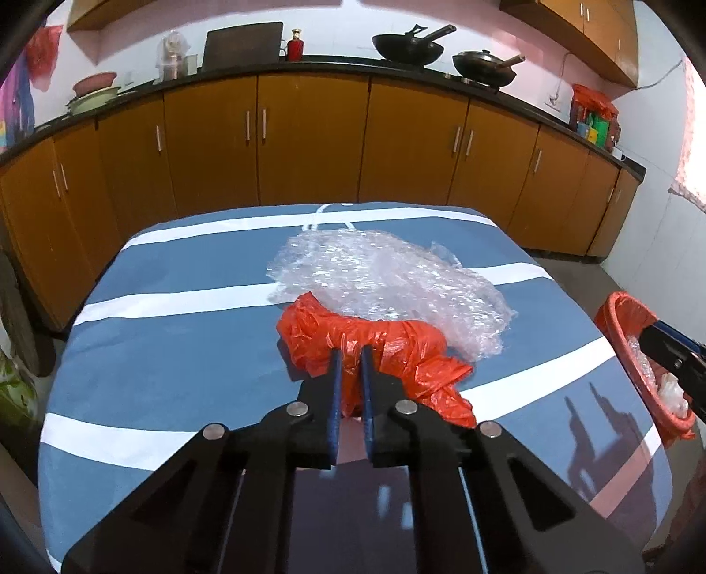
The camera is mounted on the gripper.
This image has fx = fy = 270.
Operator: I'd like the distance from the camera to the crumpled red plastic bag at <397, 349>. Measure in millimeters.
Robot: 132
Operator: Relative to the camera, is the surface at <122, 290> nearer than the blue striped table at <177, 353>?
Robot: No
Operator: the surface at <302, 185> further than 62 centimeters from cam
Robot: Yes
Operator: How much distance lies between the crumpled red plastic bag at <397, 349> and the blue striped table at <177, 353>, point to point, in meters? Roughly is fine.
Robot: 0.16
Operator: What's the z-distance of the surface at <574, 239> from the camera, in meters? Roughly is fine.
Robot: 1.22
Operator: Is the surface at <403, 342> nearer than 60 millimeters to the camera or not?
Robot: No
